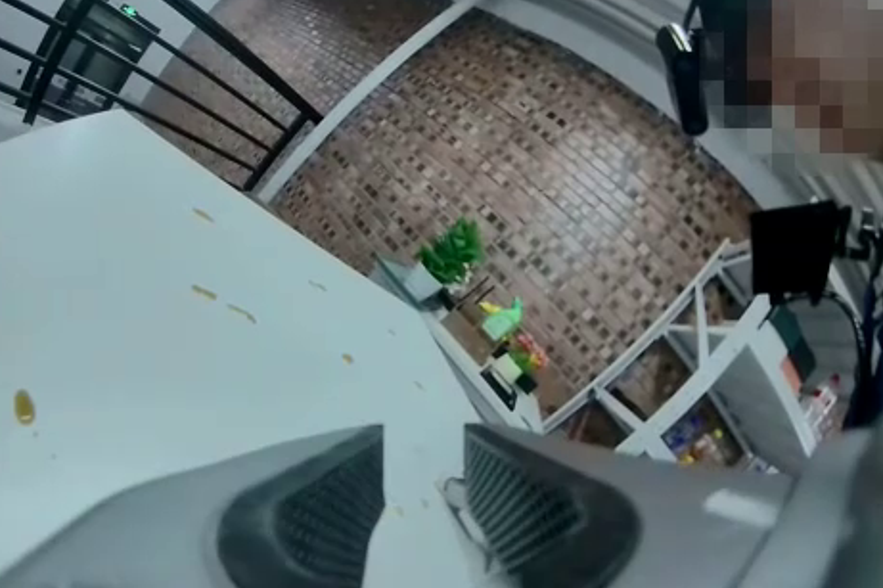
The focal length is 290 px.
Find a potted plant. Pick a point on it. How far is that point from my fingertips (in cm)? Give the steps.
Where the fingertips would meet: at (433, 411), depth ≈ 11.0 cm
Potted plant: at (452, 253), depth ≈ 79.1 cm
Forward = object depth − fingertip depth = 79.1 − 11.0 = 68.1 cm
Right of the fingertips ≈ 10.1 cm
Down from the fingertips ≈ -12.6 cm
Distance = √(forward² + right² + down²) = √(68.1² + 10.1² + (-12.6)²) = 70.0 cm
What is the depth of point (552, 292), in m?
1.25
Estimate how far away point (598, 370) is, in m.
1.14
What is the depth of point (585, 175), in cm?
124.6
